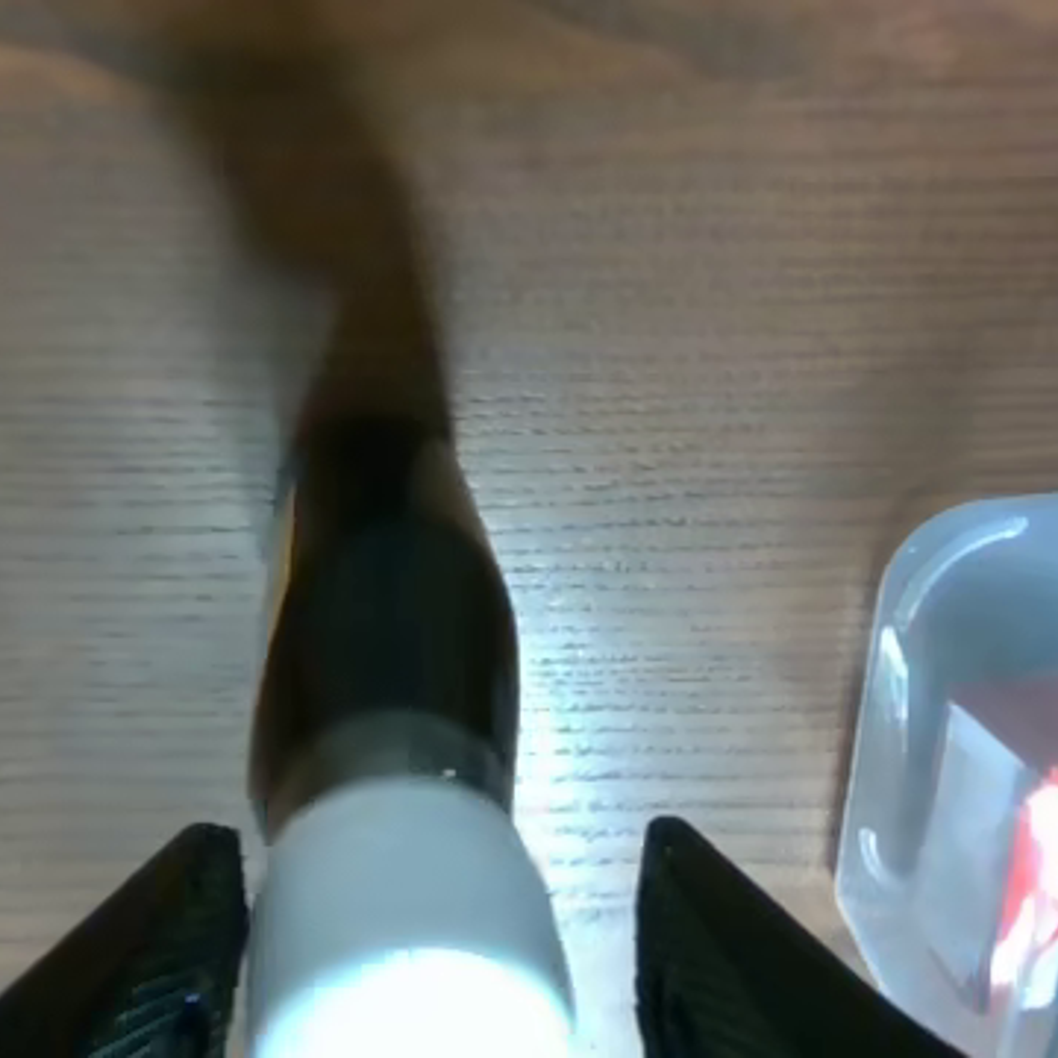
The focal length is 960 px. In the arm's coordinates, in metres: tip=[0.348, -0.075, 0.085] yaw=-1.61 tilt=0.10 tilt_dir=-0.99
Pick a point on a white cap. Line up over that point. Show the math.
White cap: pixel (404, 968)
Spot straight below the gripper: (369, 517)
Offset right in the picture ≈ -0.001 m
Offset up in the picture ≈ 0.009 m, ignoring height (the point only appears below the landing spot because of the viewpoint)
Picture right, in the arm's axes = (cos(yaw), sin(yaw)) = (cos(-1.61), sin(-1.61)) = (-0.039, -0.999)
Picture up, in the arm's axes = (-sin(yaw), cos(yaw)) = (0.999, -0.039)
Move = offset right × picture right + offset up × picture up = -0.001 × (-0.039, -0.999) + 0.009 × (0.999, -0.039) = (0.009, 0.001) m
Target = tip + move = (0.348, -0.075) + (0.009, 0.001) = (0.357, -0.074) m
Distance to move = √(0.009² + 0.001²) = 0.009 m
Lined up before the move (within 0.02 m)? 0.009 < 0.02, so yes
